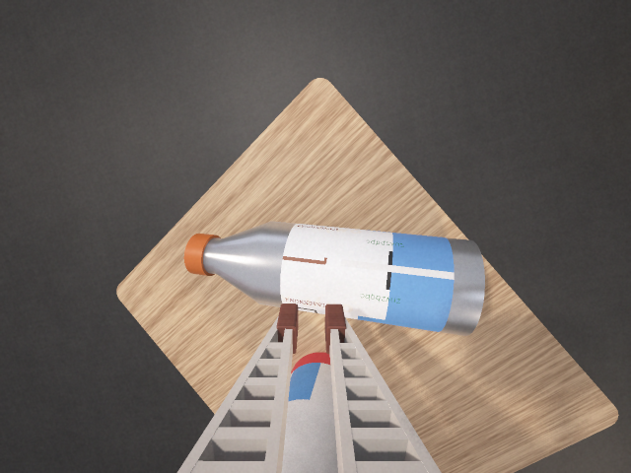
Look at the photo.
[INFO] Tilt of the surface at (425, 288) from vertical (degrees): 81°
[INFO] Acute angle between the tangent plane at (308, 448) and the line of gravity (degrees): 0°
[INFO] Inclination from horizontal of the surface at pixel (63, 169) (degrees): 0°
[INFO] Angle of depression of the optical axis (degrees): 76°
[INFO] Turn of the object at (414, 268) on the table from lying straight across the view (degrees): 4°
